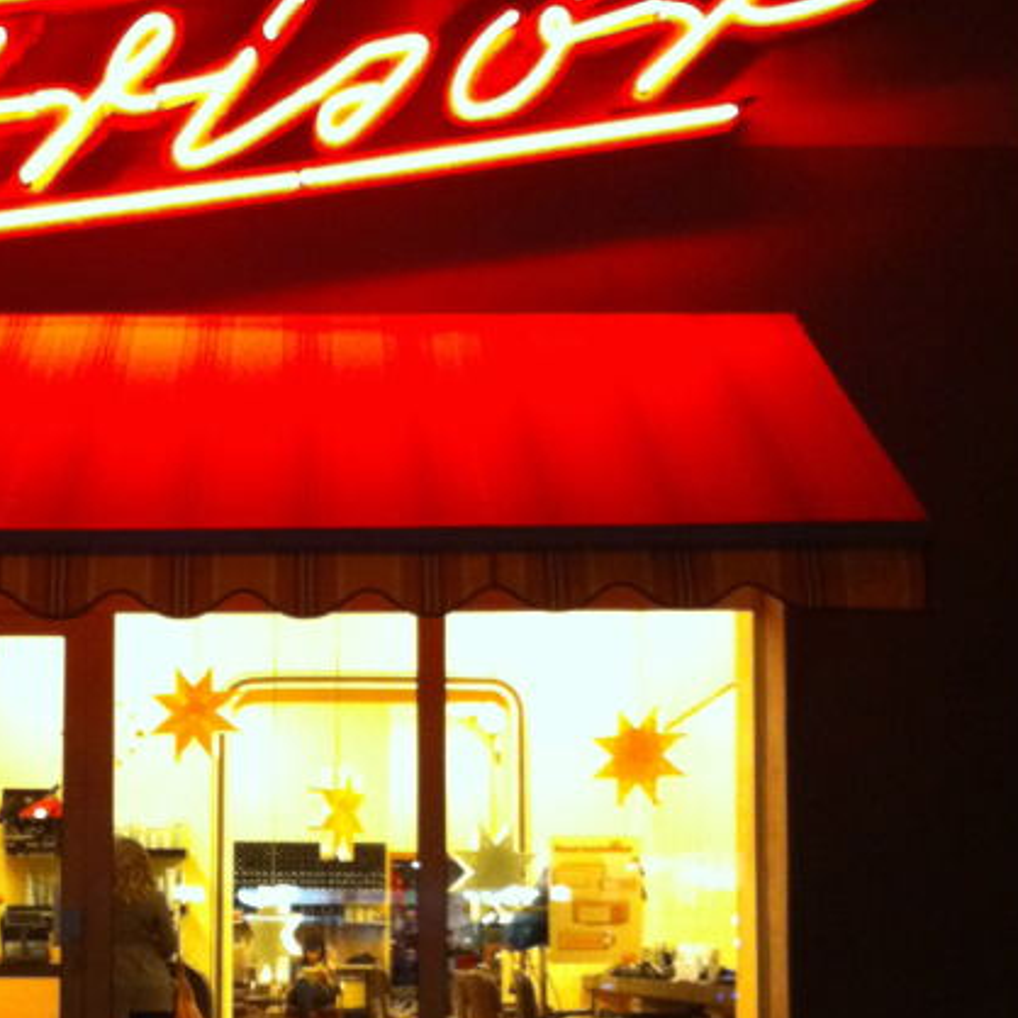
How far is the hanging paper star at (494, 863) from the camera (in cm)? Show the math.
Opposite edges: (457, 857), (531, 857)
Actual size ≈ 29.1 cm
Size in pixels = 531 - 457 = 74 px
Focal length ≈ 2040 px
Depth = focal length * actual size / size in pixels = 2040 * 29.1 / 74 = 802.2 cm
